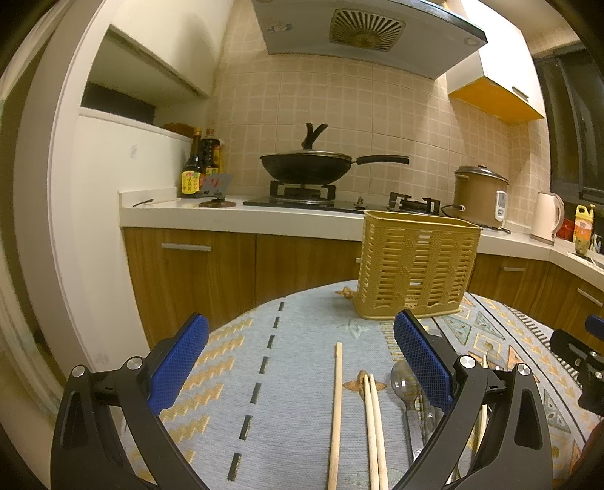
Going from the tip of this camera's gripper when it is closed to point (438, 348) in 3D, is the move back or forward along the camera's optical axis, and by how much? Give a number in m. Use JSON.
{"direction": "back", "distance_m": 0.058}

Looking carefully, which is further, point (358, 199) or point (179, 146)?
point (358, 199)

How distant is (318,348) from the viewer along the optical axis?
254 millimetres

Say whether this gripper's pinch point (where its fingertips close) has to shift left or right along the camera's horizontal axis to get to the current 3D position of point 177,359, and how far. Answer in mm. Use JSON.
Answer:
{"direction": "left", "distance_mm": 49}

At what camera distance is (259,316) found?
31.2 centimetres

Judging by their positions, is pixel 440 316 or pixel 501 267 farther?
pixel 501 267

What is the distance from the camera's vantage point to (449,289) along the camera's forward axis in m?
0.30

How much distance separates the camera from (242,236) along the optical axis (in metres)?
0.51

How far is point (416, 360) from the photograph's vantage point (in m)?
0.08

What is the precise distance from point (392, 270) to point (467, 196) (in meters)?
0.77

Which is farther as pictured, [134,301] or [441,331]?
[134,301]

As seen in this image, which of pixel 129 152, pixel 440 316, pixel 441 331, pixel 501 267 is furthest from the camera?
pixel 501 267

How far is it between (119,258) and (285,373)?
57.3 cm

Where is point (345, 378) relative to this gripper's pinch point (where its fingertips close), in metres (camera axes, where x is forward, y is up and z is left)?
(0.077, -0.095, -0.045)

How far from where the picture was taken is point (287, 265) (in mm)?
528

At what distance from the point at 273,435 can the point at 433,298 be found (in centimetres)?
28.2

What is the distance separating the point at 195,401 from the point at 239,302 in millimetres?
399

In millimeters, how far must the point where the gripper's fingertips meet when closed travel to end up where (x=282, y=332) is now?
166

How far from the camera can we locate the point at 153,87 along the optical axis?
65.3 centimetres

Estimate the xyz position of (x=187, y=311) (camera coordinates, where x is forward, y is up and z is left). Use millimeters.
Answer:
(571, -170, 317)

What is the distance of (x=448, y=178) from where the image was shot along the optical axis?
3.288ft

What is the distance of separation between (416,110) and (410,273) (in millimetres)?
1061

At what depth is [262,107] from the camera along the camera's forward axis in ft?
3.08

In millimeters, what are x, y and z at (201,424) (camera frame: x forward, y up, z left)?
(141, -146, 84)

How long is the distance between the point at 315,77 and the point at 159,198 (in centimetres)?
88.1

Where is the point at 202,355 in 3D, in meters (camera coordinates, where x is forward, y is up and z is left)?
(0.225, -0.118, 0.112)

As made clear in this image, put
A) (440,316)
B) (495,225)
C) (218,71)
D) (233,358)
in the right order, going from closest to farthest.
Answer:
(233,358) < (440,316) < (495,225) < (218,71)
